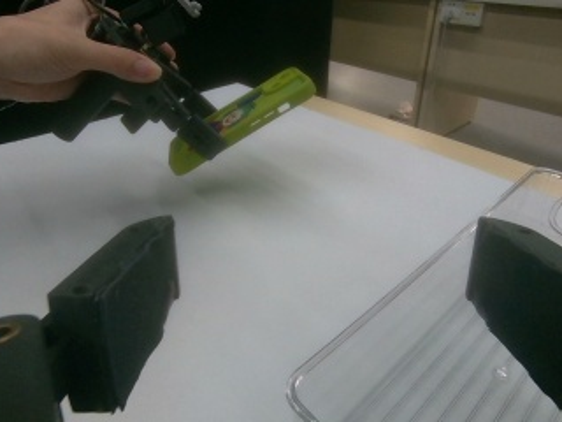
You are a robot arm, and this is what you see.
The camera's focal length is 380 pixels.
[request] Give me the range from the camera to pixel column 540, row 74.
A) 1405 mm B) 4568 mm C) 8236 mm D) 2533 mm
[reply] A) 1405 mm
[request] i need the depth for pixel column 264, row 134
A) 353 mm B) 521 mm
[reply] B) 521 mm
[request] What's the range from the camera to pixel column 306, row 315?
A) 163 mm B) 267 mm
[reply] B) 267 mm
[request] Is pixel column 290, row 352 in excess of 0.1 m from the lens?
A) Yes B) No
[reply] A) Yes
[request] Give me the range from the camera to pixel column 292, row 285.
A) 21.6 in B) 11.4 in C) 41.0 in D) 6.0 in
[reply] B) 11.4 in
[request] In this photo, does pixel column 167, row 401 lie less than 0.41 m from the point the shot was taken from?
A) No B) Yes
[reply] B) Yes
